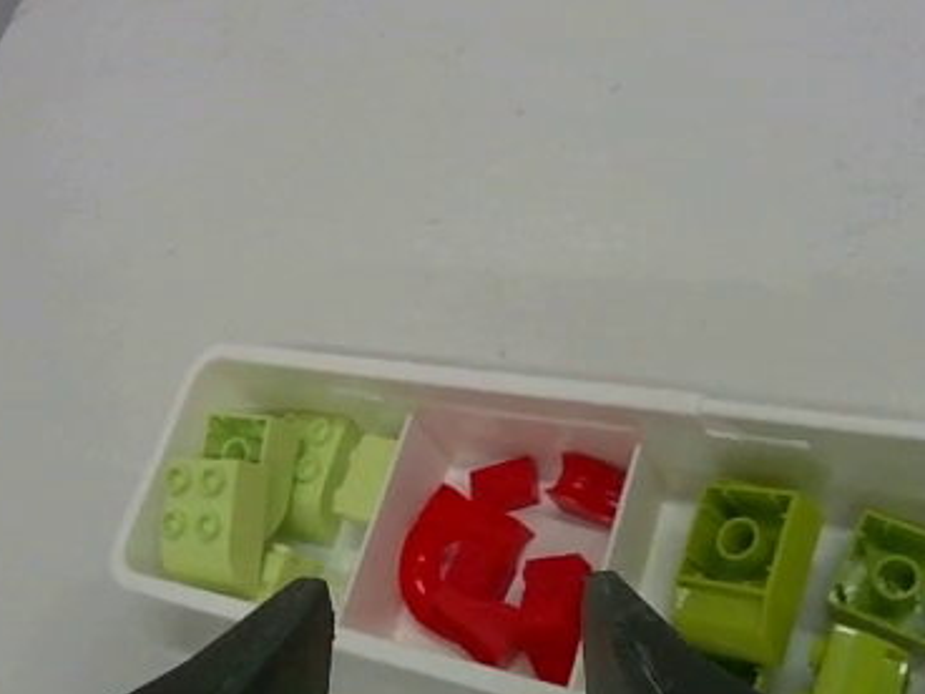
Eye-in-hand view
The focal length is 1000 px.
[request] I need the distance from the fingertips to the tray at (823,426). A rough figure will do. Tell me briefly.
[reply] 16 centimeters, roughly.
